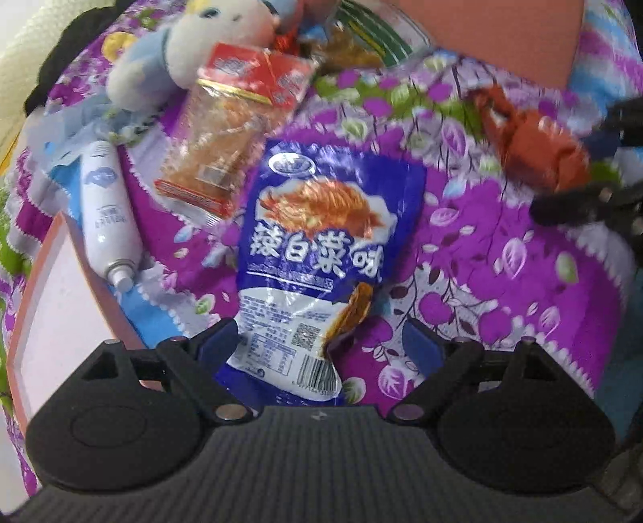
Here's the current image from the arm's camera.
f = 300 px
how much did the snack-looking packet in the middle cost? Can't tell, the photo doesn't show what was paid for it.
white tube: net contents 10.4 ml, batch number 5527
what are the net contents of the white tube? 10.4 ml
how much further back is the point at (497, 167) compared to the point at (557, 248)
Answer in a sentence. The point at (497, 167) is farther from the camera than the point at (557, 248) by 3.2 cm.
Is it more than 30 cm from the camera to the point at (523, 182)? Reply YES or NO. NO
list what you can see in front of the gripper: blue packet, white tube, clear-and-red packet, plush toy, pink-edged white board, orange-brown crumpled item, floral fabric
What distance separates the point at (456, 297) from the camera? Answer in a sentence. Measured from the camera, the point at (456, 297) is 15.6 cm away.
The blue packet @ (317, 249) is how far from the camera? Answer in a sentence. Judging by eye, the blue packet @ (317, 249) is 17.6 cm from the camera.
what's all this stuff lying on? It's on a purple floral fabric with green and white leaf patterns.
